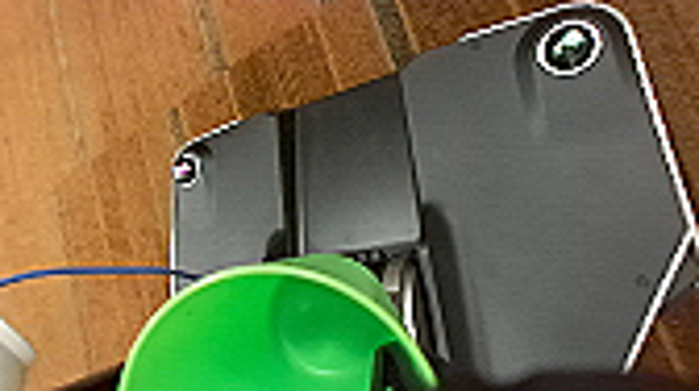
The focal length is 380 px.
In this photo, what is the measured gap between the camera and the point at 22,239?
1323mm

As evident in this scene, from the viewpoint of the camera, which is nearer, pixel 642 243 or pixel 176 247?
pixel 642 243

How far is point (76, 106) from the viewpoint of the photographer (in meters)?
1.203

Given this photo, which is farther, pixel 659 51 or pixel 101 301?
pixel 101 301

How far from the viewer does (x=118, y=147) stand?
110.5 cm

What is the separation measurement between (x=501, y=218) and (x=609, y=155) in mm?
112

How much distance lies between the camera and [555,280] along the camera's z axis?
361mm

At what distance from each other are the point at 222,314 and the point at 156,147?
1.022 meters

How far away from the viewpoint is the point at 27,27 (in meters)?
1.349

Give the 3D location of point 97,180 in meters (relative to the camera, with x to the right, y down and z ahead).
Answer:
(-0.765, -0.044, 1.146)

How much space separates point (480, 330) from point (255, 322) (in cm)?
28.1

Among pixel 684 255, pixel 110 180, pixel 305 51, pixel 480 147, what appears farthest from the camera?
pixel 110 180

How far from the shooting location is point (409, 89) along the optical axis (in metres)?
0.446

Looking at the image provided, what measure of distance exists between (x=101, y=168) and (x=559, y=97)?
4.022ft

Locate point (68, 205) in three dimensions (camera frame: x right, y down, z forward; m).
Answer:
(-0.901, 0.034, 1.208)

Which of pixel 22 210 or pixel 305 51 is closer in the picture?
pixel 305 51

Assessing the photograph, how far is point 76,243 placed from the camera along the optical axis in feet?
3.892

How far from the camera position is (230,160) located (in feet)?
1.889

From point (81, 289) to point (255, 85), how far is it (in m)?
0.874

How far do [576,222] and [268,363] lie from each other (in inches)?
12.69

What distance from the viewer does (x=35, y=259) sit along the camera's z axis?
1285 millimetres

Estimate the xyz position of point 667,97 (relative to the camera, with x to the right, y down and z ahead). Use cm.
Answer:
(47.8, -14.7, 56.3)

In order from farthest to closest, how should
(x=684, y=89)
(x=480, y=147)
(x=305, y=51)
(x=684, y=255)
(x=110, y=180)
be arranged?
(x=110, y=180) → (x=305, y=51) → (x=684, y=89) → (x=480, y=147) → (x=684, y=255)
